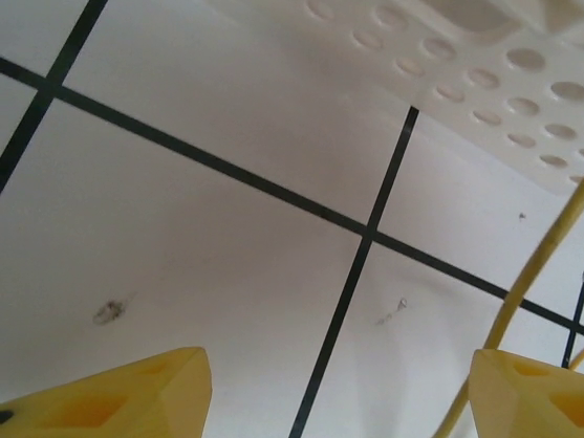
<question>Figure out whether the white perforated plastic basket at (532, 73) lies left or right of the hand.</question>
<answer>Right.</answer>
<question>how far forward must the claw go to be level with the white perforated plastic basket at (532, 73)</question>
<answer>2.0 in.</answer>
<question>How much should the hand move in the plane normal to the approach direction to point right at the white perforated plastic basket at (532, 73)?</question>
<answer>2.1 in to the right / 2.3 in up.</answer>
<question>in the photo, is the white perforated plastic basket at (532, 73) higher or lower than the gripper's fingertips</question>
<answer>Higher.</answer>
